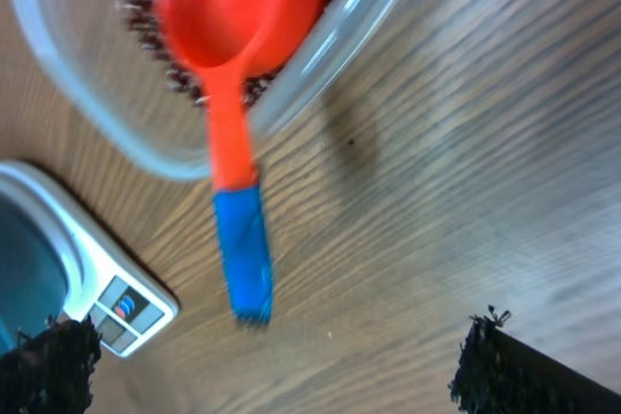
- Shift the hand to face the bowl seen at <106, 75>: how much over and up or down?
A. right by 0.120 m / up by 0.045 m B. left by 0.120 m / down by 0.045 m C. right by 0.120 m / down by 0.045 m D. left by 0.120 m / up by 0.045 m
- D
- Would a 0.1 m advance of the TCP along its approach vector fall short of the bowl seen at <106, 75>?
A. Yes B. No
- A
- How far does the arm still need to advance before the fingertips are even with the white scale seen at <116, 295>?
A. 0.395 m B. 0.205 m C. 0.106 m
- B
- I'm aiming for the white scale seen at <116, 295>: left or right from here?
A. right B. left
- B
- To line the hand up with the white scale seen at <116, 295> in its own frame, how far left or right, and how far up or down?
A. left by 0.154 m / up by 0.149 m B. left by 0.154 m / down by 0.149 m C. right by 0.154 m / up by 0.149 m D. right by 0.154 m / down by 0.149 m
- B
